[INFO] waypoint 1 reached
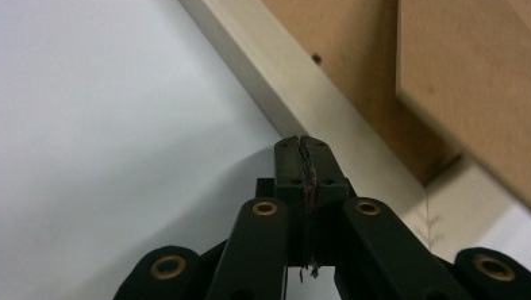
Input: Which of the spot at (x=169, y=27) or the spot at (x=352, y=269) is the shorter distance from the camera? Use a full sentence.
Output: Looking at the spot at (x=169, y=27) and the spot at (x=352, y=269), what sits nearer the lens is the spot at (x=352, y=269).
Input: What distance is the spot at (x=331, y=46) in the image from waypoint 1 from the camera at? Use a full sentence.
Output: The distance from the camera to the spot at (x=331, y=46) in the image from waypoint 1 is 17.7cm.
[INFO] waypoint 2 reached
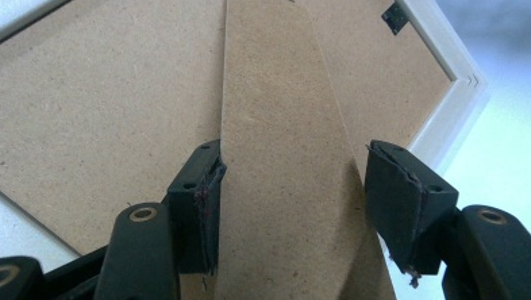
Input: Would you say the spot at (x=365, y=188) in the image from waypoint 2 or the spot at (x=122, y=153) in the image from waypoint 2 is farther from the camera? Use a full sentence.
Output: Of the spot at (x=365, y=188) in the image from waypoint 2 and the spot at (x=122, y=153) in the image from waypoint 2, the one sitting further away is the spot at (x=122, y=153) in the image from waypoint 2.
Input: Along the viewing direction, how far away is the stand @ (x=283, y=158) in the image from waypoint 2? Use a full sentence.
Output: The stand @ (x=283, y=158) in the image from waypoint 2 is at a depth of 9.8cm.
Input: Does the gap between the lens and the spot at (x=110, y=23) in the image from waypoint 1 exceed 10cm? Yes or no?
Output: yes
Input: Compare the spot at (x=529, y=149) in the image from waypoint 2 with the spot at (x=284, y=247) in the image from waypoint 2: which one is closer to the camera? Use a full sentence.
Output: The spot at (x=529, y=149) in the image from waypoint 2 and the spot at (x=284, y=247) in the image from waypoint 2 differ in depth, and the closer of them is the spot at (x=284, y=247) in the image from waypoint 2.
